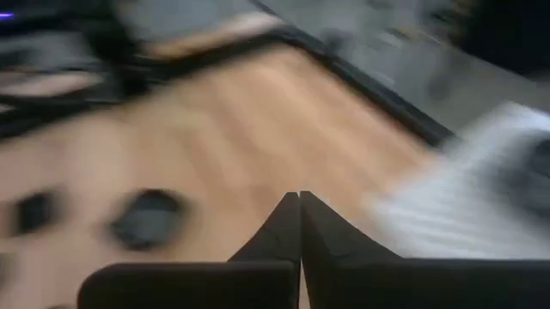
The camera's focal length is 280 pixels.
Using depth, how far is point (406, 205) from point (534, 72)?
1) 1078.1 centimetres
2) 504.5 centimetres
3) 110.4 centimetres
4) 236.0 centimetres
4
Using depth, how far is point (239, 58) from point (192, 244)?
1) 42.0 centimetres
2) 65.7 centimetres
1
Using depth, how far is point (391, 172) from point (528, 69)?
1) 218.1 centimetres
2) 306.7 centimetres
1
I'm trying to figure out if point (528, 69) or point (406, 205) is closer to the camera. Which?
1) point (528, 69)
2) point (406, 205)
2
